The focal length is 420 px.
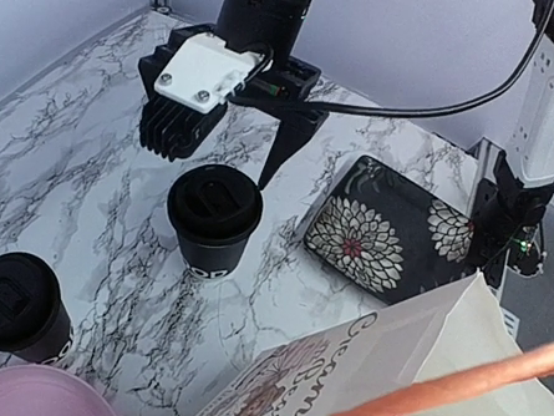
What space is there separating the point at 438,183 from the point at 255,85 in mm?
436

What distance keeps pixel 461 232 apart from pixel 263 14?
0.422 metres

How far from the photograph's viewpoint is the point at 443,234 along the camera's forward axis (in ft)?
1.779

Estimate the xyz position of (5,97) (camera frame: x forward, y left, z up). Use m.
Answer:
(0.578, 0.441, 0.191)

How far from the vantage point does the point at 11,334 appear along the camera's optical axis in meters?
0.270

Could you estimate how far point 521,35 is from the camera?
56.1cm

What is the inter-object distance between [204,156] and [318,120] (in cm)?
31.2

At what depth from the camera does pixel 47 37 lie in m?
0.620

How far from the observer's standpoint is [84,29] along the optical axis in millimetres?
689

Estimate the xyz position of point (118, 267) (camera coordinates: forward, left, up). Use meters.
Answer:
(0.447, 0.178, -0.065)

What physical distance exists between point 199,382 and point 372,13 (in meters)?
0.633

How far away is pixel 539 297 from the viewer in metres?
0.531

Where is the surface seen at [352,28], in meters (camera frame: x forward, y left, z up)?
(0.705, -0.138, 0.324)

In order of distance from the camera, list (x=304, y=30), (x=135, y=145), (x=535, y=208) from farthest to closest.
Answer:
(x=304, y=30) > (x=135, y=145) > (x=535, y=208)

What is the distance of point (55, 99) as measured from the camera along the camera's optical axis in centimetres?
59.1

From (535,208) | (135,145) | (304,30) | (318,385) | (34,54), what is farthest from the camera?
(304,30)

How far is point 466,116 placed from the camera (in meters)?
0.716

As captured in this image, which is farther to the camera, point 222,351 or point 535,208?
point 535,208

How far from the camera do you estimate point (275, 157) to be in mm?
305

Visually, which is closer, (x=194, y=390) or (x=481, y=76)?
(x=194, y=390)

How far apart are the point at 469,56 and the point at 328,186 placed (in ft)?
1.146

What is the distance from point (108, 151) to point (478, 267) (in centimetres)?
53.0

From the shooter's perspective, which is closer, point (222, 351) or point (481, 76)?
point (222, 351)
